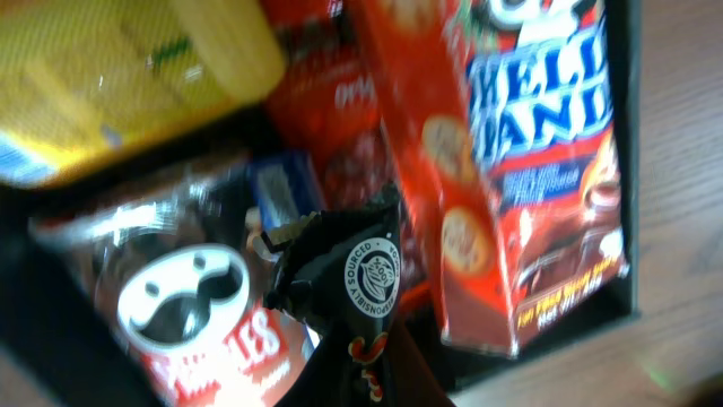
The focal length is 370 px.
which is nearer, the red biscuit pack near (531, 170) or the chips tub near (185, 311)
The red biscuit pack.
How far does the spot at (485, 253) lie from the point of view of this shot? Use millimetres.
Approx. 111 mm.
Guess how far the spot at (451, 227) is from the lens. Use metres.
Approx. 0.113 m.
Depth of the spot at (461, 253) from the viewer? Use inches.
Approx. 4.5 in.
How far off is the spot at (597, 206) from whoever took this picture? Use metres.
Approx. 0.109 m.
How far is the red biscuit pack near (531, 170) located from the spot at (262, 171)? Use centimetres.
Approx. 8.4 cm.
